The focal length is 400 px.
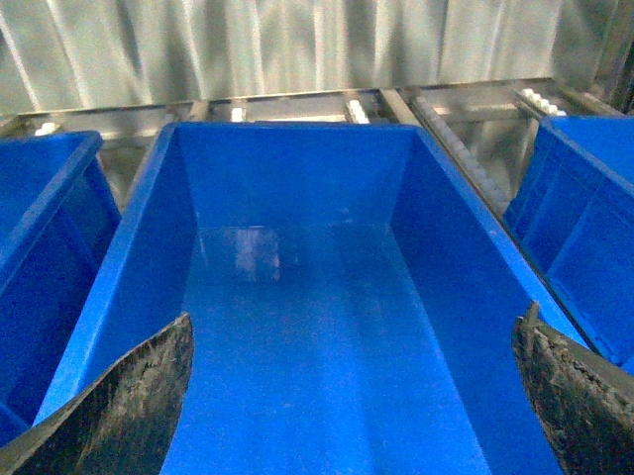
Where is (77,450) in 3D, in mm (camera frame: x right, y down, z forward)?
(-39, 34, 64)

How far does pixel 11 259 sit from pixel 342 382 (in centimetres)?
33.0

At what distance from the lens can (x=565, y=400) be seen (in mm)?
81

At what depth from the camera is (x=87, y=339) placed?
262mm

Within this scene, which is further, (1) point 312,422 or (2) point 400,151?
(2) point 400,151

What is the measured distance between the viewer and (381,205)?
0.644m

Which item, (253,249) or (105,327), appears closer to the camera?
(105,327)

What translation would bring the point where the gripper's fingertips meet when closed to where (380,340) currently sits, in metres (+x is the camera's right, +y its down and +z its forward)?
(0.069, 0.097, 0.378)

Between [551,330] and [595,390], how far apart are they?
0.017 metres

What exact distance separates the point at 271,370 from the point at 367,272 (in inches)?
8.11

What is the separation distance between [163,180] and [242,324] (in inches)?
7.85

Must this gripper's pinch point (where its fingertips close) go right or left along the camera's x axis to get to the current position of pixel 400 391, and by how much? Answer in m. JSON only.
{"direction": "right", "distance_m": 0.082}

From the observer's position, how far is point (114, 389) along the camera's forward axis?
0.243ft

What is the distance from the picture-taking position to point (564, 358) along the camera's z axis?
3.16 inches

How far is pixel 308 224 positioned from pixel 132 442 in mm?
578

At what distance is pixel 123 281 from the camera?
1.057ft

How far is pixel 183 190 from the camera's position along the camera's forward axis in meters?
0.551

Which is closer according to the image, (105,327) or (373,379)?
(105,327)

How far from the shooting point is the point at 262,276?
560mm

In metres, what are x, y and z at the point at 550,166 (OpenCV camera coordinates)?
(0.305, -0.099, 0.513)

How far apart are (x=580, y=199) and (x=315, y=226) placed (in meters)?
0.369

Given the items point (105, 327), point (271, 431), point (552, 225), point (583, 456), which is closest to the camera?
point (583, 456)

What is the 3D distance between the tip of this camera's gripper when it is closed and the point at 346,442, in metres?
0.330

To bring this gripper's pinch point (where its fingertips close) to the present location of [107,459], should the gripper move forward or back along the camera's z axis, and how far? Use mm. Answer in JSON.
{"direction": "back", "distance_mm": 30}

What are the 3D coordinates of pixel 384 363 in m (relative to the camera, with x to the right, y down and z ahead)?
(0.077, 0.139, 0.451)

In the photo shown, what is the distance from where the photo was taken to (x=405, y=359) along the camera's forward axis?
0.457 metres

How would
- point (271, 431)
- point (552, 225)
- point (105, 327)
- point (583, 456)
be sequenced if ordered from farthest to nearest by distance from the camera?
point (552, 225)
point (271, 431)
point (105, 327)
point (583, 456)
